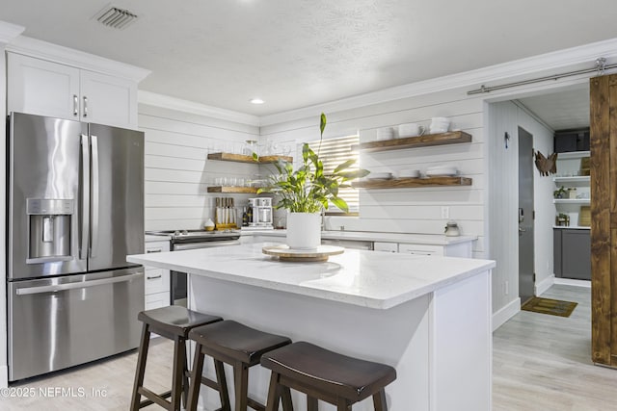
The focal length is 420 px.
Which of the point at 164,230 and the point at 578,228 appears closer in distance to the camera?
the point at 164,230

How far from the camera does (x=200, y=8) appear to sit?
256 centimetres

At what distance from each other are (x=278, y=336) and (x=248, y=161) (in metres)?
3.63

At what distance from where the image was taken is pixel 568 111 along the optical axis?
5.40 metres

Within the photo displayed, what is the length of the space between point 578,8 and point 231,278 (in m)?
2.62

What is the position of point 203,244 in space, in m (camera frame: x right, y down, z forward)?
(-1.05, 0.40, 4.23)

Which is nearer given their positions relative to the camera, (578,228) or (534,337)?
(534,337)

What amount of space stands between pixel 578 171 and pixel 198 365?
695cm

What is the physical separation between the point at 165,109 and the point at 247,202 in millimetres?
1588

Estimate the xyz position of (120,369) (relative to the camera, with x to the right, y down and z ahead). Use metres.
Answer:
(-1.44, 1.25, 3.21)

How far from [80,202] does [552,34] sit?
3644 mm

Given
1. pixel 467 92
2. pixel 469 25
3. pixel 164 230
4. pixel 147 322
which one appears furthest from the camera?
pixel 164 230

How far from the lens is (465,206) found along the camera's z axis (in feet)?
12.9

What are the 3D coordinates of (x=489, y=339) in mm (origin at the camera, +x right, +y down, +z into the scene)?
(875, 649, 2031)

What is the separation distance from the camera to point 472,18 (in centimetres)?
271

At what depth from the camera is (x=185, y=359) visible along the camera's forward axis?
2.19m

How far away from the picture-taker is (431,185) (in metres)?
3.91

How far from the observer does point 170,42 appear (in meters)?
3.08

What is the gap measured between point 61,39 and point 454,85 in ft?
10.8

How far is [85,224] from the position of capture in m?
3.20

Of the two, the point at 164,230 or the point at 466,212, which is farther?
the point at 164,230

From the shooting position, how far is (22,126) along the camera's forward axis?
114 inches

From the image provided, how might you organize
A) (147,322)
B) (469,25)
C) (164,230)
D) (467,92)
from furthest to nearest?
1. (164,230)
2. (467,92)
3. (469,25)
4. (147,322)
